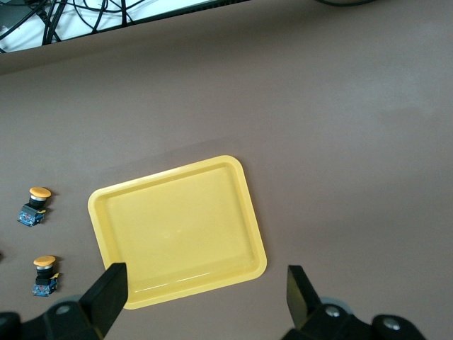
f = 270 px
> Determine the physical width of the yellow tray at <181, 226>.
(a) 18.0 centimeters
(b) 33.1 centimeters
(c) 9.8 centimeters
b
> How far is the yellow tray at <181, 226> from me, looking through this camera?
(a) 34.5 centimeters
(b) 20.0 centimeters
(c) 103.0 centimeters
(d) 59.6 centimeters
d
